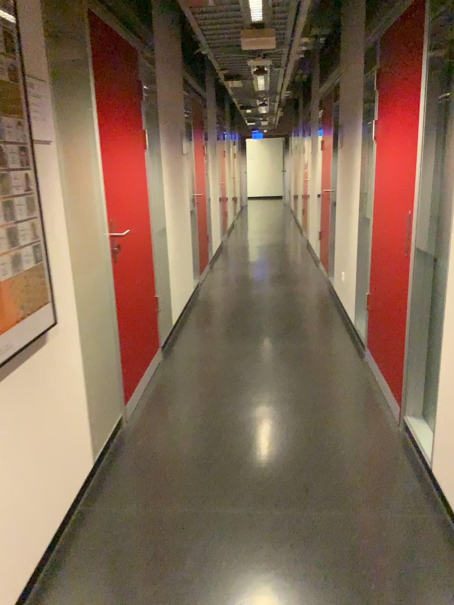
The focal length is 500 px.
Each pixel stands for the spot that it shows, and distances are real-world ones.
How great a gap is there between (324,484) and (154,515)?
752 mm

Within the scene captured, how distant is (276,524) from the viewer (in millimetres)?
2002

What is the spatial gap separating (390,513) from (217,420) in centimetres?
108

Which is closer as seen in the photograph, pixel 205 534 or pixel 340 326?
pixel 205 534

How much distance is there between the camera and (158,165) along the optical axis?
153 inches

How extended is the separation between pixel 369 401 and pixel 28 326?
2.07 meters

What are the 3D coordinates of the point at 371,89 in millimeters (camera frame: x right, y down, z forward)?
(999, -1418, 3467)

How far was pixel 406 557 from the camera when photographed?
1.82m

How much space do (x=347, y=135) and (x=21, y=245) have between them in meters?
3.40

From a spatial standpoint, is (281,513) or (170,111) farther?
(170,111)

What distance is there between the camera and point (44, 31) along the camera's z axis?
6.41 ft

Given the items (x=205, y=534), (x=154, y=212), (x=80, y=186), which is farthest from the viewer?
(x=154, y=212)

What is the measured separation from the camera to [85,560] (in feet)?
6.09

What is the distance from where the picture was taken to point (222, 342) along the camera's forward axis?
4055mm

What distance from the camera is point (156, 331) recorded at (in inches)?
146

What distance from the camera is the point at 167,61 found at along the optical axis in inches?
161

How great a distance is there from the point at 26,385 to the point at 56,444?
0.35 meters

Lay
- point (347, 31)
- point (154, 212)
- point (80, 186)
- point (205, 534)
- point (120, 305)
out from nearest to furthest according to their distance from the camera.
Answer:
point (205, 534) → point (80, 186) → point (120, 305) → point (154, 212) → point (347, 31)

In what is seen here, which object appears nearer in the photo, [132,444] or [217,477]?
[217,477]

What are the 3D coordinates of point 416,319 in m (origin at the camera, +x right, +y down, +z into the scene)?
(0.92, 0.11, 2.44)

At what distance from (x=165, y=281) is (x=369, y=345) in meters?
1.62

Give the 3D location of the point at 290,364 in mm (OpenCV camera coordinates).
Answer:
(461, 484, 3584)

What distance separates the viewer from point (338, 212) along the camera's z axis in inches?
188
